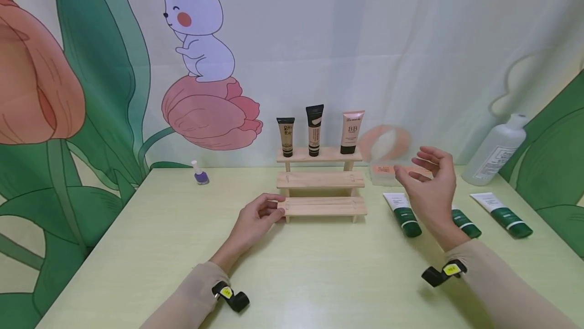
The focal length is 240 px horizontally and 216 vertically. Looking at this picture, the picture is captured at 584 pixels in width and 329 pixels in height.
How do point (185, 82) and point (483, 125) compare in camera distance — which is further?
point (483, 125)

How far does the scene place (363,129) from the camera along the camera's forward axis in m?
0.603

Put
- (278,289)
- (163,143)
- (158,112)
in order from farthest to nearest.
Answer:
(163,143) > (158,112) > (278,289)

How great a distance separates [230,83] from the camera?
0.515m

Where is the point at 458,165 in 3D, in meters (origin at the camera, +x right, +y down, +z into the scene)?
(0.465, 0.000, 0.659)

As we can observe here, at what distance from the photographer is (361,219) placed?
0.548 metres

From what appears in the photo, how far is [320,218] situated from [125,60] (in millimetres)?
550

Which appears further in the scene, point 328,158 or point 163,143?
point 163,143

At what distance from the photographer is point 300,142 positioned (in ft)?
1.971

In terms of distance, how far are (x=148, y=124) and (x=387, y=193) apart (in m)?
0.639

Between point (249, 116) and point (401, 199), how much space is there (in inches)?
16.99

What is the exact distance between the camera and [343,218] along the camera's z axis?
54.6cm

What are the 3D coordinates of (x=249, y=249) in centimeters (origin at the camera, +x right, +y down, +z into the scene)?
(-8.9, 19.5, 48.9)

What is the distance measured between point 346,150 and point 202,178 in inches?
15.75

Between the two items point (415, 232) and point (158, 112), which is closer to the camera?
point (415, 232)

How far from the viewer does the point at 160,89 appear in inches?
20.62

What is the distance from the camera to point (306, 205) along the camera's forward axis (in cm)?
54.0

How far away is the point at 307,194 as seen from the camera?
66.0 cm

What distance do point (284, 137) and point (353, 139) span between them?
0.156 metres

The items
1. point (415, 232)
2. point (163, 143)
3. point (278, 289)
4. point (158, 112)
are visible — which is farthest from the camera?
point (163, 143)

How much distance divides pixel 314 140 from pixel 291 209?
0.589ft

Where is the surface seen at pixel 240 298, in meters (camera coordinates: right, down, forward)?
(-0.087, 0.252, 0.401)

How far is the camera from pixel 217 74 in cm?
50.0
